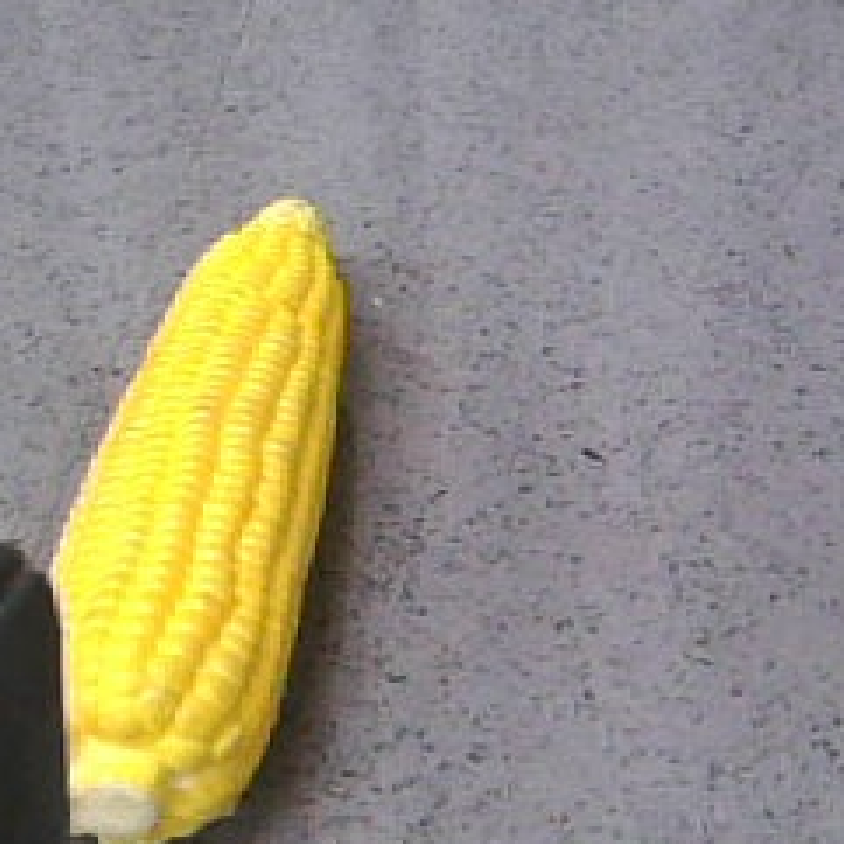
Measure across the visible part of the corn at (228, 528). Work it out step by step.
Physical span ≈ 4.7 cm
Opposite edges: (79, 496), (312, 547)
Span in pixels = √((312 − 79)² + (547 − 496)²) = 239 px
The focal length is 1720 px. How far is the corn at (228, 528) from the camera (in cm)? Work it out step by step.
Distance from the camera = focal length × physical span ÷ span in pixels = 1720 × 4.7 ÷ 239 = 33.8 cm
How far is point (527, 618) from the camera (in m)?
0.37
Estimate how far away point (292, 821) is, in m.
0.33
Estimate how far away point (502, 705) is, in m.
0.35
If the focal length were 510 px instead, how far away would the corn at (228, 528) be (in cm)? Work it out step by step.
Distance from the camera = focal length × physical span ÷ span in pixels = 510 × 4.7 ÷ 239 = 10.0 cm
